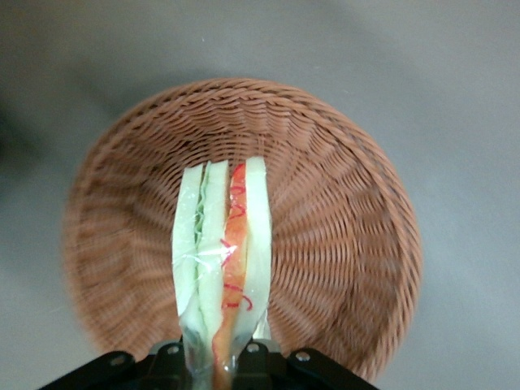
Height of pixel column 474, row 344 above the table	0 cm
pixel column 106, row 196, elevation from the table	4 cm
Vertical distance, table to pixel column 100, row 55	0 cm
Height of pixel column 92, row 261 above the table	4 cm
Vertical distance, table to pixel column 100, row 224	3 cm
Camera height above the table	29 cm
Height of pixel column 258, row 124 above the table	3 cm
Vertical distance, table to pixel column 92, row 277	4 cm
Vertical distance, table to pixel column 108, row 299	3 cm
